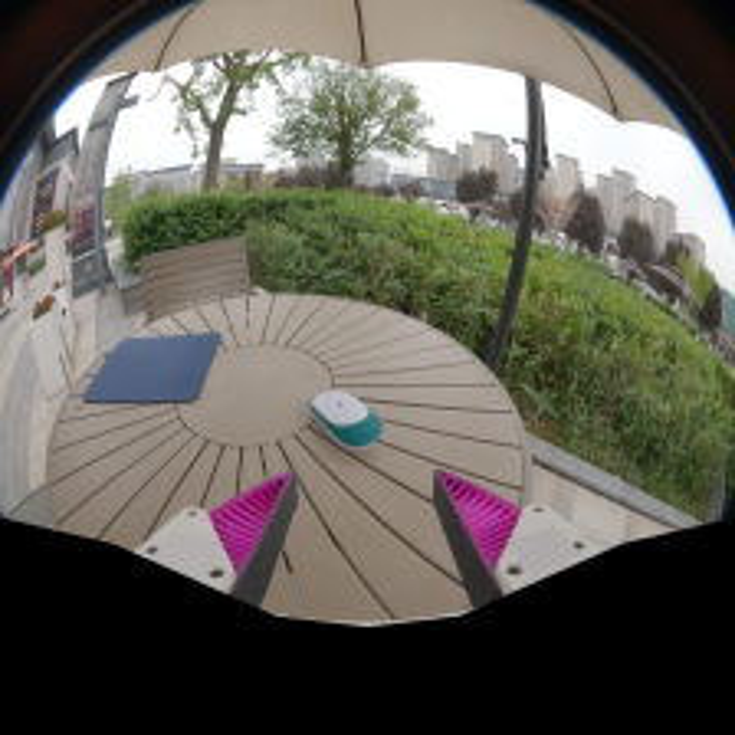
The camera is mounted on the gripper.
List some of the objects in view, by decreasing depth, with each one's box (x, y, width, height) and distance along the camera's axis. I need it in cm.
1. wooden slatted chair: [141, 236, 112, 86], 89.5 cm
2. dark blue mouse pad: [82, 331, 138, 73], 39.5 cm
3. white and teal computer mouse: [312, 390, 72, 60], 31.6 cm

